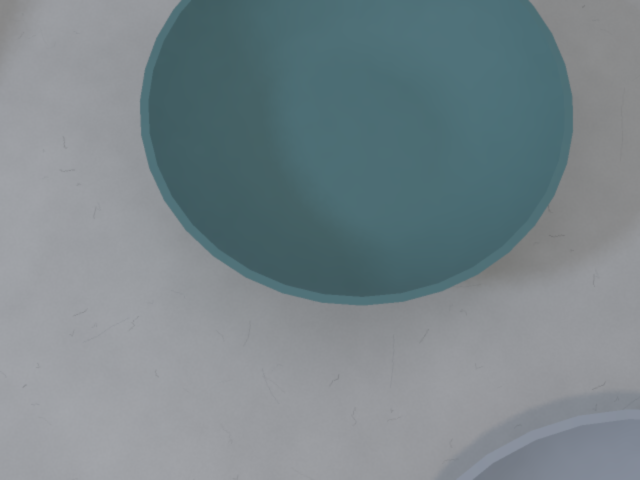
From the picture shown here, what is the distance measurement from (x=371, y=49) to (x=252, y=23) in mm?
48

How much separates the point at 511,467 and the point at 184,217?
133 mm

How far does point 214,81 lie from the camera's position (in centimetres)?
38.1

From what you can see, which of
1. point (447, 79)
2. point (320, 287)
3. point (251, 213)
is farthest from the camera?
point (447, 79)

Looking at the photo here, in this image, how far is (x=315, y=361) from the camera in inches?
14.02

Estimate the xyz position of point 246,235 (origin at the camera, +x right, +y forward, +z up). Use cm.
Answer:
(-2.6, 35.6, 0.2)

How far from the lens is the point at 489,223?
0.354 meters

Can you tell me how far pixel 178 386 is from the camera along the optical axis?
0.353m

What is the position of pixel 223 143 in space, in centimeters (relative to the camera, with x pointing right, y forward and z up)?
(-3.6, 37.8, 3.6)

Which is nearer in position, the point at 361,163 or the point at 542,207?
the point at 542,207

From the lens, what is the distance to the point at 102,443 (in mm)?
345

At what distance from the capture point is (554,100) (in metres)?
0.358

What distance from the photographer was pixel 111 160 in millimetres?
385

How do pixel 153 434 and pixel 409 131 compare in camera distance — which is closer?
pixel 153 434

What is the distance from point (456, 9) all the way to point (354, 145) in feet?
0.216

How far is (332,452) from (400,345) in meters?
0.045

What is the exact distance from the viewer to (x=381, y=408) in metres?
0.350
